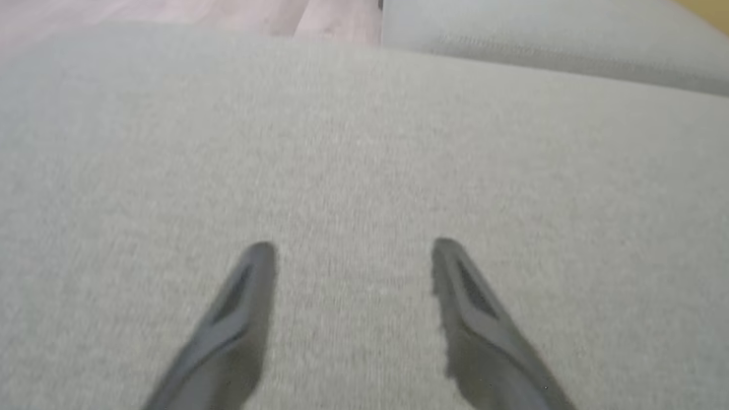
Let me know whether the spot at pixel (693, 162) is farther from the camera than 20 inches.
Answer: Nope
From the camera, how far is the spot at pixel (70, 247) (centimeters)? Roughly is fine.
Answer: 21 centimeters
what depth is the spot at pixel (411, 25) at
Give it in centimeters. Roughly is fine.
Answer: 76 centimeters
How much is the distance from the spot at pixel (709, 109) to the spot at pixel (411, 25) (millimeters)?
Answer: 456 millimeters
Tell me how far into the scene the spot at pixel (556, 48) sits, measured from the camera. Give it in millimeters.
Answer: 660 millimeters
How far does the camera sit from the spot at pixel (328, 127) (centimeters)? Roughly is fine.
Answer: 31 centimeters
